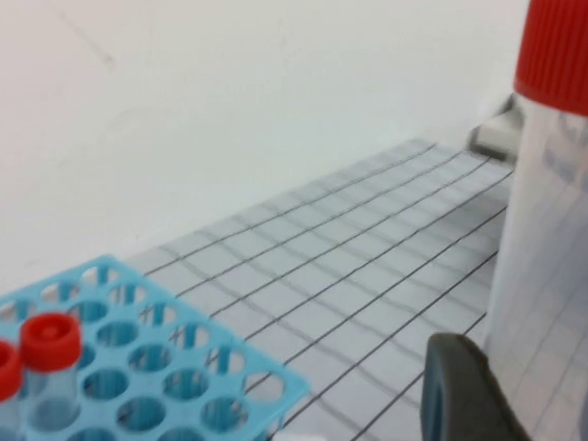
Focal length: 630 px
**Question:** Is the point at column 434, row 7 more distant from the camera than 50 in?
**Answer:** nope

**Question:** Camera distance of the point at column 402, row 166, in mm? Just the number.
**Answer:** 886

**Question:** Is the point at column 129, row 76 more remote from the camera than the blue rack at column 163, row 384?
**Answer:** yep

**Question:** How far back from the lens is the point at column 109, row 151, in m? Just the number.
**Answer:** 0.511

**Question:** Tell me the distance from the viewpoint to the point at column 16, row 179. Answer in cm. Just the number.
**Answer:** 45.3

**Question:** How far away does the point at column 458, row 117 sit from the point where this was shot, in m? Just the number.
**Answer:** 1.094

